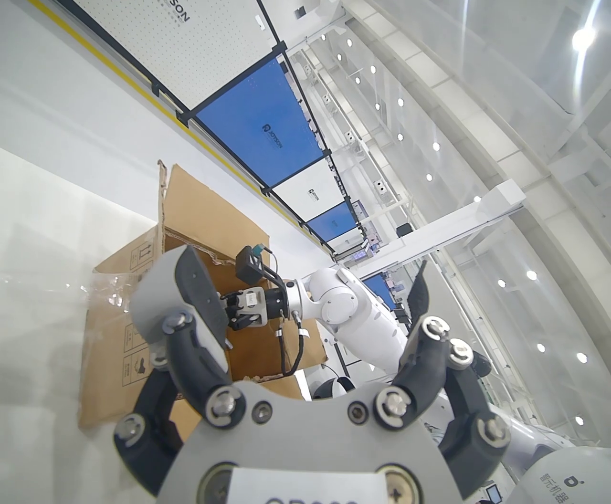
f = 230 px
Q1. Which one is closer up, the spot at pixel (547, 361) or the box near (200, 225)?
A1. box near (200, 225)

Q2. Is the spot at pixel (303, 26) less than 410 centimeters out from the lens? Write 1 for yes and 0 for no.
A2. 0

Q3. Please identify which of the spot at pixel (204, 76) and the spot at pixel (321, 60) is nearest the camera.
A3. spot at pixel (204, 76)

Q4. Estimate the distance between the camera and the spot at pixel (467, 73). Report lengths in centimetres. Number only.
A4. 658

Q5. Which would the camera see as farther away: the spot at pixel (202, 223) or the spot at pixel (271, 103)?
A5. spot at pixel (271, 103)

